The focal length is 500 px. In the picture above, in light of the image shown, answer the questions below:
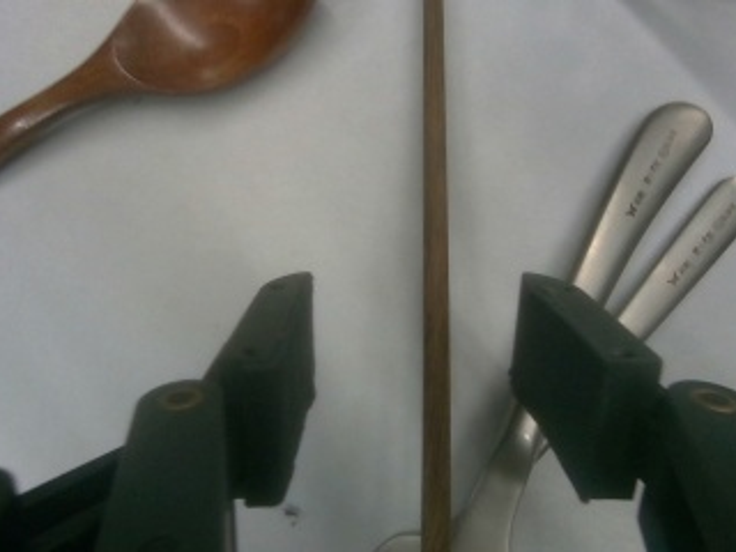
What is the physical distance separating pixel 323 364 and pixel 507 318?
5.4 centimetres

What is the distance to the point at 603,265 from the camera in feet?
0.44

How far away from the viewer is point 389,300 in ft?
0.47

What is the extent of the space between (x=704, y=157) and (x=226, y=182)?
13.9 cm

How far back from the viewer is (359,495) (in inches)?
5.47

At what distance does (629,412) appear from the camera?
0.07m

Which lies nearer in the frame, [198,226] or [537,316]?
[537,316]

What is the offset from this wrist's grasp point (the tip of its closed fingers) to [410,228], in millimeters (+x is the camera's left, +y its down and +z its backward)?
(-3, -20, -33)

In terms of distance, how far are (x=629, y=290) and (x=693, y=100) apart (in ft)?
0.20

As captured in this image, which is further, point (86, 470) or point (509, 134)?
point (509, 134)

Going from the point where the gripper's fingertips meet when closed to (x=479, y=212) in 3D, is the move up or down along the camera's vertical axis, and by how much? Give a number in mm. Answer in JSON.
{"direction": "up", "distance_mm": 25}

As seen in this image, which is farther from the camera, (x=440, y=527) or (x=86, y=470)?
(x=440, y=527)

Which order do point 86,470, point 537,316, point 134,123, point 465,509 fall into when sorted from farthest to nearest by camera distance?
point 134,123 → point 465,509 → point 537,316 → point 86,470

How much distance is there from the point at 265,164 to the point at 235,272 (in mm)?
33

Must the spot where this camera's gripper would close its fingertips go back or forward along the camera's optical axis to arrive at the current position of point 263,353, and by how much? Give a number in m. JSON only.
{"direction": "back", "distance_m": 0.039}

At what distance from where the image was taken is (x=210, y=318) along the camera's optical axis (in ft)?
0.48

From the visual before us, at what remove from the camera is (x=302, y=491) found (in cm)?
14.0

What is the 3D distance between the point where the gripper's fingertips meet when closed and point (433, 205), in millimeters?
42

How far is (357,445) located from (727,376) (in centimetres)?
10.4

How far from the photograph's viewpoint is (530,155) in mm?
145

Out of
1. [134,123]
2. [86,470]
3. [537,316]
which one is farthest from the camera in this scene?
[134,123]

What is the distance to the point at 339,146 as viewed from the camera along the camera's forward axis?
0.15m

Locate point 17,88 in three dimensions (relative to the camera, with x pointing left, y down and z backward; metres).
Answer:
(0.110, -0.059, -0.156)

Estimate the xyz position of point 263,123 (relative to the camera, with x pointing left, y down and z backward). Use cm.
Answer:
(3.1, -4.6, -15.0)

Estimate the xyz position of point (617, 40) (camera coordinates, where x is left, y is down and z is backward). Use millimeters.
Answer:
(-74, -70, -147)

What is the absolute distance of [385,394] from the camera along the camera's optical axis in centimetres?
14.1
